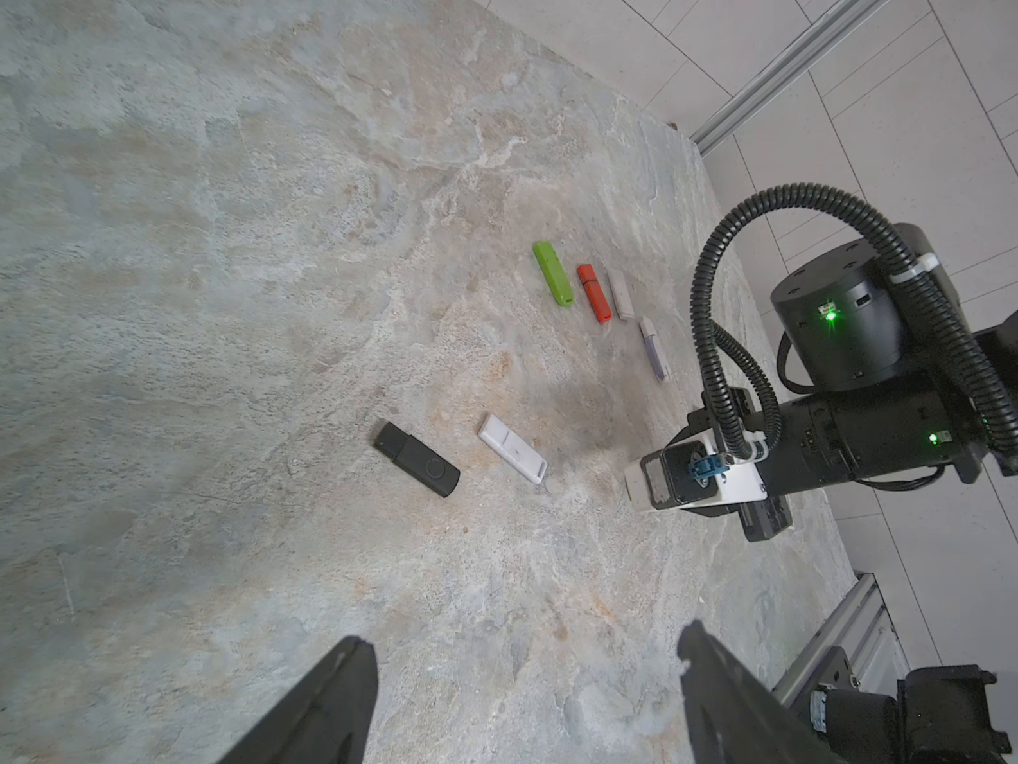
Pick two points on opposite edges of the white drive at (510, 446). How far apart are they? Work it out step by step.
Physical size ≈ 5.5 cm
Edges: (484, 424), (544, 475)
Size in pixels = √((544 - 484)² + (475 - 424)²) = 79 px
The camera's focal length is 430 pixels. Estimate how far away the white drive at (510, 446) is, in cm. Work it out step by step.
Depth = focal length · physical size / size in pixels = 430 · 5.5 / 79 = 29.9 cm
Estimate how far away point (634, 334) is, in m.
0.438
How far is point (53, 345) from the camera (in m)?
0.172
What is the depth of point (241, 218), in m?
0.232
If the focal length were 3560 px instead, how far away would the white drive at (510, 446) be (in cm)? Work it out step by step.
Depth = focal length · physical size / size in pixels = 3560 · 5.5 / 79 = 247.8 cm
